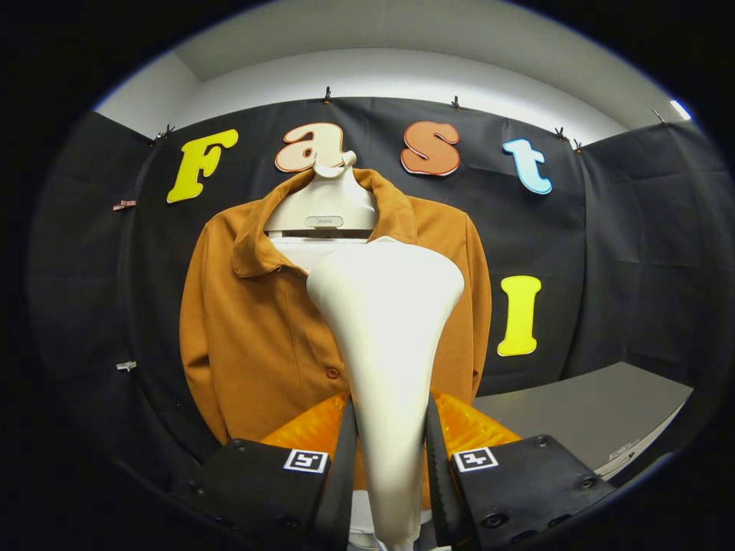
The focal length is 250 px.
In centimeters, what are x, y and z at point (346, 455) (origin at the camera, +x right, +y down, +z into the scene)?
(-1.0, 7.8, 7.2)

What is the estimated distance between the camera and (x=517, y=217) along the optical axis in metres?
0.74

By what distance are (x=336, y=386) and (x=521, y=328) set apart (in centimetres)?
74.5

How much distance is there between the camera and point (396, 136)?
28.47 inches

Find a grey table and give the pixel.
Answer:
(585, 413)

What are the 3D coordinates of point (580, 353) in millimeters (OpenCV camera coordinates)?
(893, 375, 722)

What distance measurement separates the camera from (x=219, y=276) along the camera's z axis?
0.29m

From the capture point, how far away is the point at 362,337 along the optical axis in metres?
0.12

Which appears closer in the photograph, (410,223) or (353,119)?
(410,223)

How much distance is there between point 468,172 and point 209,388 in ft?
3.06

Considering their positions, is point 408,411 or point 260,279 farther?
point 260,279

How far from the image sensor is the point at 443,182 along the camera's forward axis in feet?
2.42

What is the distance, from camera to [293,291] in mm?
281

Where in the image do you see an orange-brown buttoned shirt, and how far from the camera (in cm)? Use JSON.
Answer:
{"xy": [256, 321], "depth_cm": 28.3}

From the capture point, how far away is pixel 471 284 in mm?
298

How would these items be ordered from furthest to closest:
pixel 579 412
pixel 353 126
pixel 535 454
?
pixel 353 126 > pixel 579 412 > pixel 535 454

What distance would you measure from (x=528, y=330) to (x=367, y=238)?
0.77 m

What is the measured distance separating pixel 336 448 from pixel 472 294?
0.886ft

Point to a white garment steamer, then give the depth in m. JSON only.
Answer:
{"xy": [387, 321], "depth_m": 0.117}

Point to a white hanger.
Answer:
[326,203]

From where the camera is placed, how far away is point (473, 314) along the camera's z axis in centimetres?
29.1
